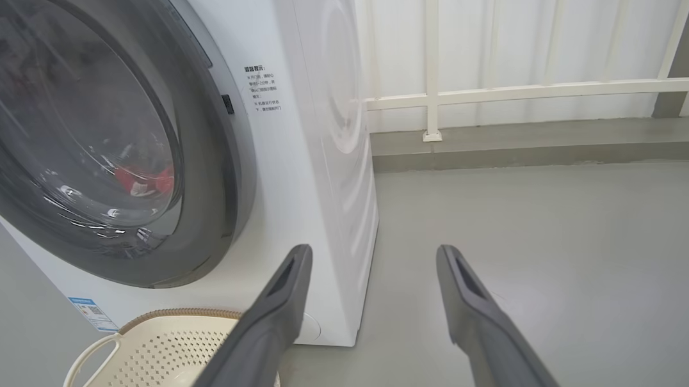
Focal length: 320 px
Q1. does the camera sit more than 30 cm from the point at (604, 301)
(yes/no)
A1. Yes.

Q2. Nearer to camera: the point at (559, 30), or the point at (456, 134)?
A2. Looking at the point at (559, 30) and the point at (456, 134), the camera sits closer to the point at (559, 30).

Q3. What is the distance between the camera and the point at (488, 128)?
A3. Looking through the camera, the point at (488, 128) is about 135.2 cm away.

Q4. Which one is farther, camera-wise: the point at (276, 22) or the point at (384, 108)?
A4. From the camera's viewpoint, the farther of the point at (276, 22) and the point at (384, 108) is the point at (384, 108).

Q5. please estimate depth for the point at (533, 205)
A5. The point at (533, 205) has a depth from the camera of 92.4 cm.

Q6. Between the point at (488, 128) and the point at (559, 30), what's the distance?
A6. The vector from the point at (488, 128) to the point at (559, 30) has a length of 41.4 cm.

